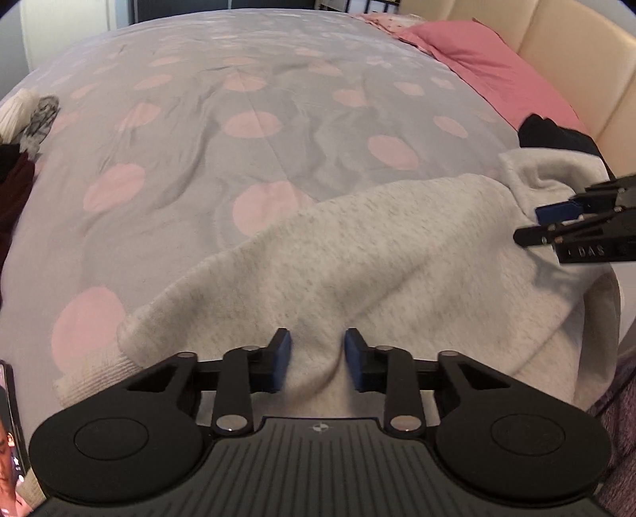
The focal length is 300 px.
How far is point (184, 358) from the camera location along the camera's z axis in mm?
92

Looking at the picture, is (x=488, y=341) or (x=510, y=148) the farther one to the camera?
(x=510, y=148)

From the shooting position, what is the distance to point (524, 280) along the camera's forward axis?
0.19m

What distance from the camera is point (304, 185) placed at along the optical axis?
11.11 inches

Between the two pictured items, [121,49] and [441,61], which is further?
[441,61]

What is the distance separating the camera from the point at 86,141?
28.4cm

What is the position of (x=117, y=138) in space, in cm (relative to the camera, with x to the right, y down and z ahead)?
(-26.2, -16.3, 29.1)

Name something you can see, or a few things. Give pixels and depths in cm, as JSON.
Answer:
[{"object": "light grey sweatshirt", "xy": [357, 254], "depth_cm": 16.2}, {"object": "bed", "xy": [247, 80], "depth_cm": 42.3}]

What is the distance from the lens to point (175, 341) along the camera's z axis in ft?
0.45

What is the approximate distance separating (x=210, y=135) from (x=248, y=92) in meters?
0.14

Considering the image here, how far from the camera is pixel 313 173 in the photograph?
0.968 feet

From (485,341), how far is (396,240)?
8.8cm

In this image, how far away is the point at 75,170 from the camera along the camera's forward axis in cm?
25.1

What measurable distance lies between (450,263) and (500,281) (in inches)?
2.04

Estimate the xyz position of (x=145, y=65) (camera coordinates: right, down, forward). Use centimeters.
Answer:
(-38.9, -44.6, 46.2)

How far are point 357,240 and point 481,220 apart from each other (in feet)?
0.32

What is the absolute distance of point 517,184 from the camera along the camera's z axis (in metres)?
0.27

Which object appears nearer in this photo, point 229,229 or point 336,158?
point 229,229
